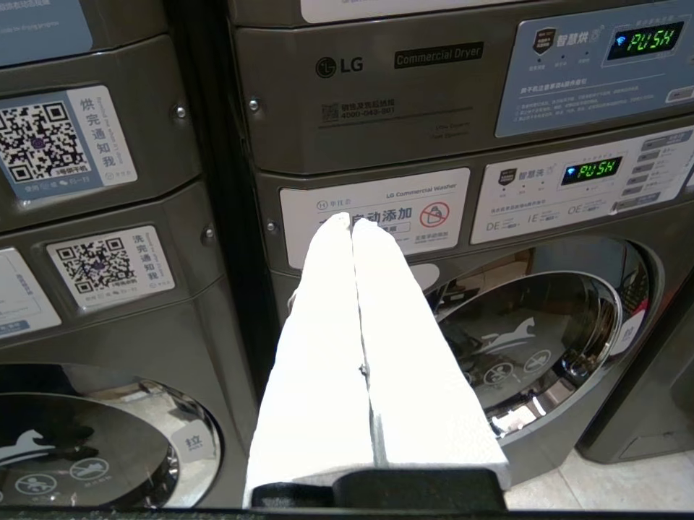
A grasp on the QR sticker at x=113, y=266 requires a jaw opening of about 3.8in.
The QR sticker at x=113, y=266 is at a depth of 18.3in.
